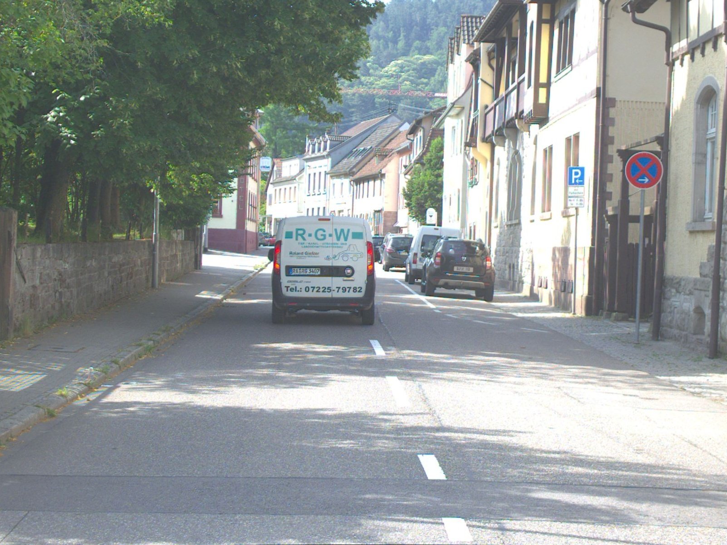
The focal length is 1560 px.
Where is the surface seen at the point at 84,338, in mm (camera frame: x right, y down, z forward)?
(-3472, 815, 19382)

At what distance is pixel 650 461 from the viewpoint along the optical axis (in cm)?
1081

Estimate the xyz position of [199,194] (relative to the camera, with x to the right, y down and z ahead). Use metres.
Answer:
(-4.48, -2.12, 42.57)

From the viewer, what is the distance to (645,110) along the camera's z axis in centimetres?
3346

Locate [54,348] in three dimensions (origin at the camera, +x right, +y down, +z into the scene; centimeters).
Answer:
(-343, 84, 1728)

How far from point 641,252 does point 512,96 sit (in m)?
21.8

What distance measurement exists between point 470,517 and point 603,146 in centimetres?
2639

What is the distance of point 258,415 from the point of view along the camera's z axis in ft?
41.7

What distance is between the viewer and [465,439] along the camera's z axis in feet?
37.6

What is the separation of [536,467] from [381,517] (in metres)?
2.19

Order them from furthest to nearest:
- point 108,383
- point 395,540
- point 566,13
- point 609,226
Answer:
point 566,13
point 609,226
point 108,383
point 395,540

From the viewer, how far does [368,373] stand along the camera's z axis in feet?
55.0

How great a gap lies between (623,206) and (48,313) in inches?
640

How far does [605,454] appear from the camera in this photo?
11092 mm

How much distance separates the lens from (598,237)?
34.4 meters

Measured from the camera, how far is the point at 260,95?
28437 mm

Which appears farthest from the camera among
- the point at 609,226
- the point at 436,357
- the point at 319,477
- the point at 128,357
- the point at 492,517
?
the point at 609,226

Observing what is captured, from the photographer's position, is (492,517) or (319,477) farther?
(319,477)

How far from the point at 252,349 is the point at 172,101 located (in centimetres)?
659

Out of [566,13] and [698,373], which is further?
[566,13]

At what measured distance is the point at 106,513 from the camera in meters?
8.32

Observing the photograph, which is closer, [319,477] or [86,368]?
[319,477]

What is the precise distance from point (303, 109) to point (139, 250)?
502 cm
